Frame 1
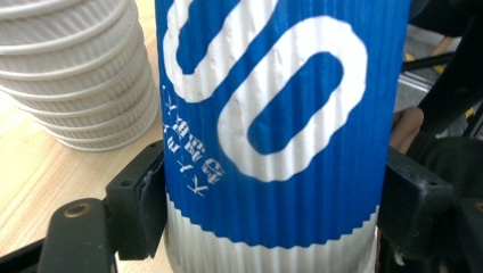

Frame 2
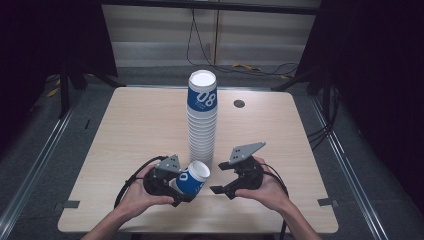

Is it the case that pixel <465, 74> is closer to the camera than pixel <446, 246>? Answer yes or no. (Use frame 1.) no
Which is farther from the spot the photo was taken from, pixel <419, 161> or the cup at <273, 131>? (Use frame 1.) pixel <419, 161>
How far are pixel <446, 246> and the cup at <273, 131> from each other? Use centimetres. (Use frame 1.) 5.5
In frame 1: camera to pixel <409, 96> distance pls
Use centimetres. 154.7
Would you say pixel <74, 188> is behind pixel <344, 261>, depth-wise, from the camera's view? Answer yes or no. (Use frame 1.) yes
